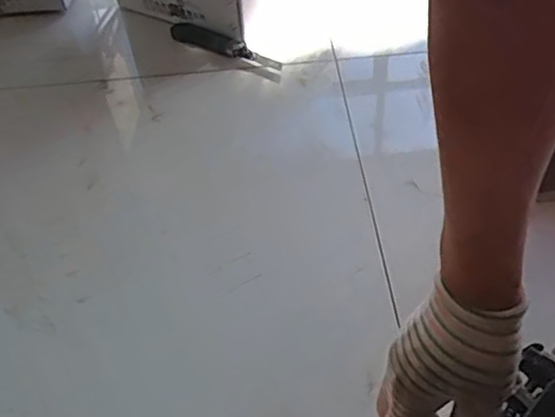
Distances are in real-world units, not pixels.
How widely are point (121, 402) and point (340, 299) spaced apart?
221mm

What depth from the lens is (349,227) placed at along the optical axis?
2.226 ft

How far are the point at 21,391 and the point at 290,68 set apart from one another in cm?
52.5

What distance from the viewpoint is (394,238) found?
2.152 feet

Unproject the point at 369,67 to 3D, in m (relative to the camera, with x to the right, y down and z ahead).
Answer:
(0.131, -0.201, 0.853)

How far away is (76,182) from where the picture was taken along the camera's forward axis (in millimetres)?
741

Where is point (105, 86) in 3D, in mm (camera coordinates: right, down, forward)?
(-244, -176, 888)

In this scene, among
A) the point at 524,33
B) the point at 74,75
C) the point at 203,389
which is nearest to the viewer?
the point at 524,33

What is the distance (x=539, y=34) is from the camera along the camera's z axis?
0.978 feet

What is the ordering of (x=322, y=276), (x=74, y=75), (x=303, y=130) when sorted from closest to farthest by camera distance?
(x=322, y=276) < (x=303, y=130) < (x=74, y=75)

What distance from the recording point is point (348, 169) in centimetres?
73.5

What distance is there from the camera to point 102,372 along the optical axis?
1.920 feet

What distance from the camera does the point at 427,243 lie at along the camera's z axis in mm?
639

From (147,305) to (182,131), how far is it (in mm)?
262

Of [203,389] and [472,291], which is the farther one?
[203,389]

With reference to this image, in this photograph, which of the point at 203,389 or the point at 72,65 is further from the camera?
the point at 72,65

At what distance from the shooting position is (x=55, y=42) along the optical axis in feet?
3.114

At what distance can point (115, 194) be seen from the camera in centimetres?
72.9

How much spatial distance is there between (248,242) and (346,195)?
130mm

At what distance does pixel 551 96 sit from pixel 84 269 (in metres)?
0.493

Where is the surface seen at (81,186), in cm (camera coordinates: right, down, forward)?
(-22.7, -2.7, 73.8)

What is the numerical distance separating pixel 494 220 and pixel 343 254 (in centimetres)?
30.5

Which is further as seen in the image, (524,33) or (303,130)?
(303,130)
